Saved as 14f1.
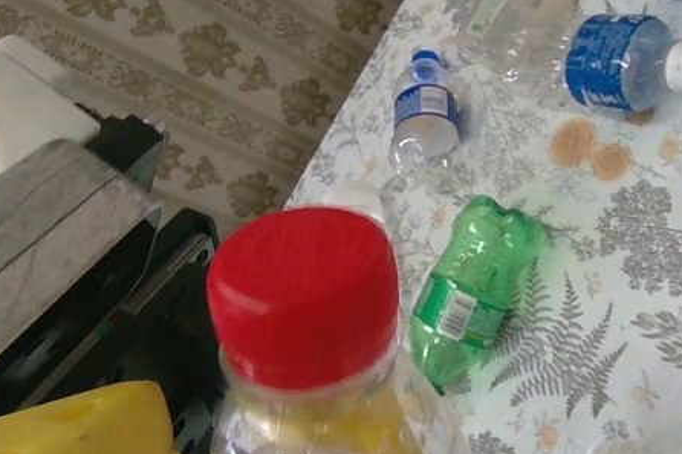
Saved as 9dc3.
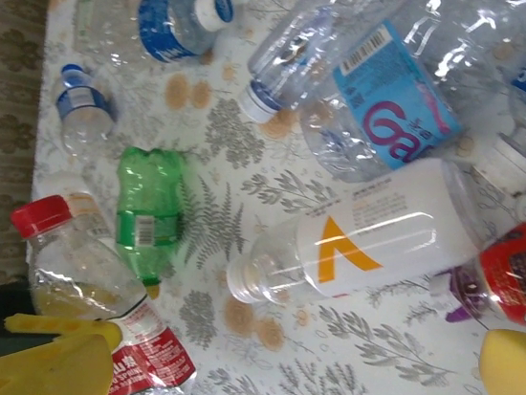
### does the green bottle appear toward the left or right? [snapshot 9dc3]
left

